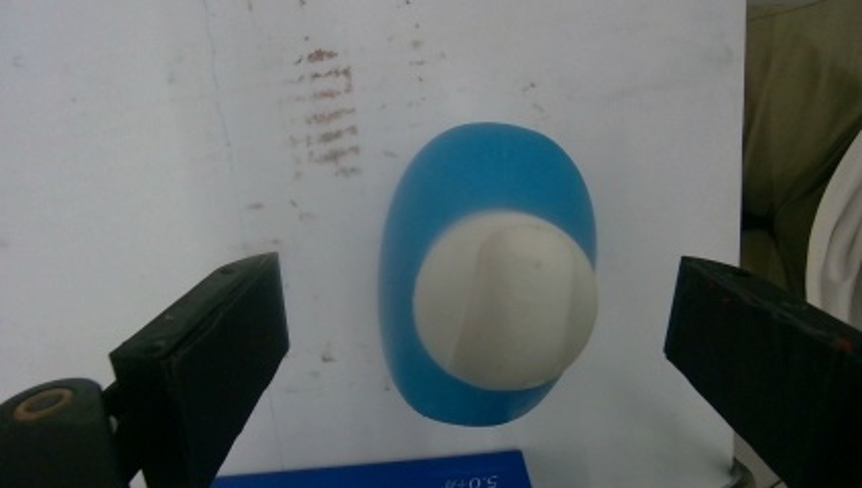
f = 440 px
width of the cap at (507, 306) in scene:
0.031 meters
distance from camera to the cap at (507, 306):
0.069 meters
